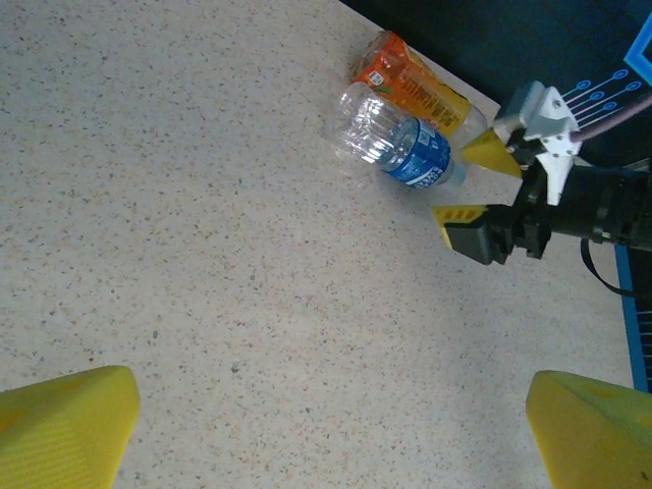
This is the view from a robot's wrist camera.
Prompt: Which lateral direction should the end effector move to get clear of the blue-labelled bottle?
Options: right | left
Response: left

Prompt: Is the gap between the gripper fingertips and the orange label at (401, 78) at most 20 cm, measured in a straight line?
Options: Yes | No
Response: No

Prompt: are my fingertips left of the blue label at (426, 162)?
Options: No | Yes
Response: Yes

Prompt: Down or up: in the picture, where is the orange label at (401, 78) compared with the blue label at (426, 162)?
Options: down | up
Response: up

